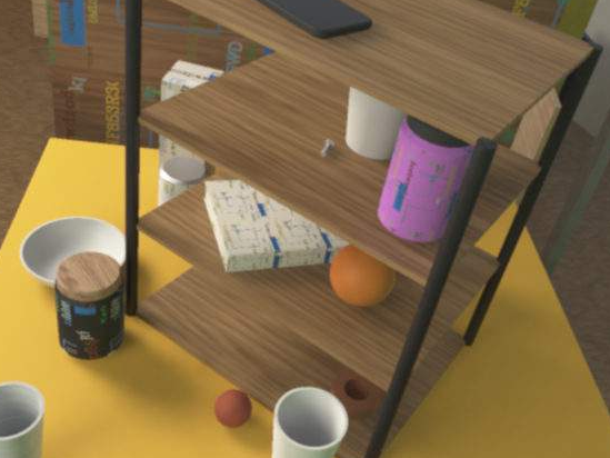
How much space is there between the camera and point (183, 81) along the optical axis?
1.044 m

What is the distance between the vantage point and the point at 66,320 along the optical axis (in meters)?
0.825

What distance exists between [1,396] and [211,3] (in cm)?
42.8

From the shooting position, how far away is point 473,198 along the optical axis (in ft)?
1.786

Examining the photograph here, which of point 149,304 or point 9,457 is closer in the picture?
point 9,457

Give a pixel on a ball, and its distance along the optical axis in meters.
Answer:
(232,408), 0.799 meters

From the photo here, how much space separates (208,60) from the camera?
1.212 metres

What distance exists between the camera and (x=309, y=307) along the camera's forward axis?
777 millimetres

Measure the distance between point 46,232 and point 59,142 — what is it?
270 mm

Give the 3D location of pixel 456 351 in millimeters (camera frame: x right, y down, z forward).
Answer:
(205, 166, 962)

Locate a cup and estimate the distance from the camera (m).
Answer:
(309,428), 0.773 m

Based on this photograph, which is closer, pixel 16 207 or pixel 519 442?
pixel 519 442

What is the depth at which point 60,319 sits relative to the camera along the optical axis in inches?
32.83

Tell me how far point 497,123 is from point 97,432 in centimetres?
54.5

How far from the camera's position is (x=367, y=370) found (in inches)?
28.36

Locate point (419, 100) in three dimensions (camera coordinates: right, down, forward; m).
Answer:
(0.090, -0.101, 0.558)

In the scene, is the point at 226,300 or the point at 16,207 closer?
the point at 226,300

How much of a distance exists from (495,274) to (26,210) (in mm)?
677

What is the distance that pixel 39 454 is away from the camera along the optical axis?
71.5 cm

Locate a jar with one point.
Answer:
(422,181)
